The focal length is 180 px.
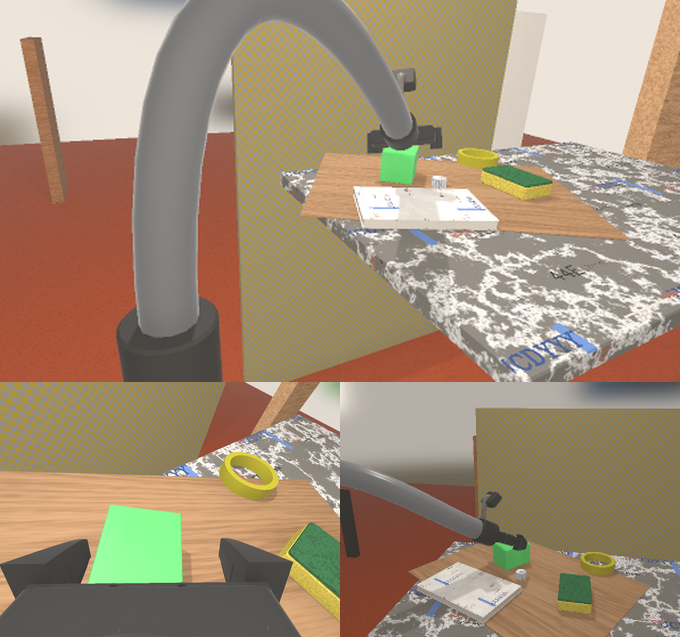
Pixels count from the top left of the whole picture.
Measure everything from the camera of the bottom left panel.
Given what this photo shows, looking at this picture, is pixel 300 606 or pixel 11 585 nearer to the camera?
pixel 11 585

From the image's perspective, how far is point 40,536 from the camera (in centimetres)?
19.1

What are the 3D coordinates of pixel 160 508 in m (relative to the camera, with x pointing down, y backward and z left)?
(-0.002, -0.245, 0.013)

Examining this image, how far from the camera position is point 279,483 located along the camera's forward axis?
0.334 metres

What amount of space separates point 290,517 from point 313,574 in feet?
0.368

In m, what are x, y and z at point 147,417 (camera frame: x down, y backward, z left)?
(-0.308, -0.597, 0.074)

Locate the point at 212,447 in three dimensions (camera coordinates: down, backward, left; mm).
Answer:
(-734, -2088, -497)

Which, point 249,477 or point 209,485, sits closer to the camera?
point 209,485

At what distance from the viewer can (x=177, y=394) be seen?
0.613m

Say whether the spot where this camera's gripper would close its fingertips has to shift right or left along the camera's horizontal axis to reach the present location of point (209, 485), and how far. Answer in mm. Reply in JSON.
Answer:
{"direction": "right", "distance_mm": 77}

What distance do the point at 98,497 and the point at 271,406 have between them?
2.222 meters

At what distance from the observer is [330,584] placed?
0.612 feet

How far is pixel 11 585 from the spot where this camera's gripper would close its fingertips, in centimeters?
8.5

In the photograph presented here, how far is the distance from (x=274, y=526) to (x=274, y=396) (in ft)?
6.879

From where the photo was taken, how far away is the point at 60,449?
0.477 m

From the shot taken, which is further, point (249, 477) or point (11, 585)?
point (249, 477)

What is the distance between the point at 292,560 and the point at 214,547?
0.289ft

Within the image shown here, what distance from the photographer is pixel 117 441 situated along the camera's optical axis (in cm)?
58.1

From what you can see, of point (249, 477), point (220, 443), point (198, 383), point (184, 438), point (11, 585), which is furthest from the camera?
point (220, 443)

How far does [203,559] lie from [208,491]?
11.7 cm

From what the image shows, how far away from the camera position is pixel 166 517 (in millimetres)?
163

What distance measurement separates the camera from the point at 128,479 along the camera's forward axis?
26.6cm

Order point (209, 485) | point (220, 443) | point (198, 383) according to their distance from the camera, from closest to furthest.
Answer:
1. point (209, 485)
2. point (198, 383)
3. point (220, 443)

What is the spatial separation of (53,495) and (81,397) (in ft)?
1.070

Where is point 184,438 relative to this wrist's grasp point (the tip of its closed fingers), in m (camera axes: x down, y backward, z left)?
(-0.358, -0.678, -0.079)

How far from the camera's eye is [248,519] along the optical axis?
264 mm

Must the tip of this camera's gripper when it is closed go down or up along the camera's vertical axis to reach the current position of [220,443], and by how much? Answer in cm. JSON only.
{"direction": "up", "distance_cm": 84.0}
